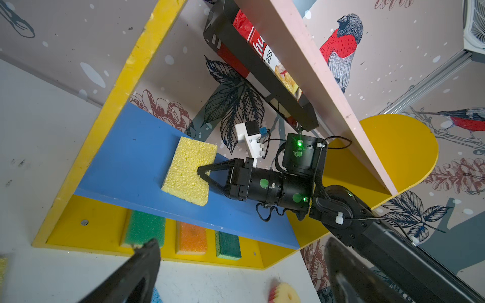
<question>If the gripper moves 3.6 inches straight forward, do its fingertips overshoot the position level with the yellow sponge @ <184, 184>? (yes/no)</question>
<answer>no</answer>
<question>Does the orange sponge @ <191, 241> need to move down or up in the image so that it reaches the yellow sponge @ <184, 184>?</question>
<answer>up</answer>
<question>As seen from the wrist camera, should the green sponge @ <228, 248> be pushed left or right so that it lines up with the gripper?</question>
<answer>right</answer>
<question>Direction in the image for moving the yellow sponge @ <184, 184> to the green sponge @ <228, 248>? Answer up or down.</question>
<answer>down</answer>
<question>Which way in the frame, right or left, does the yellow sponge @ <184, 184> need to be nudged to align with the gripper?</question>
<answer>right</answer>
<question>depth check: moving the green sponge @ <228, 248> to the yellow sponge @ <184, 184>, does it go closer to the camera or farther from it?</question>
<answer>closer</answer>
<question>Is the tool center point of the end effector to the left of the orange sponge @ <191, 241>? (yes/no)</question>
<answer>no</answer>
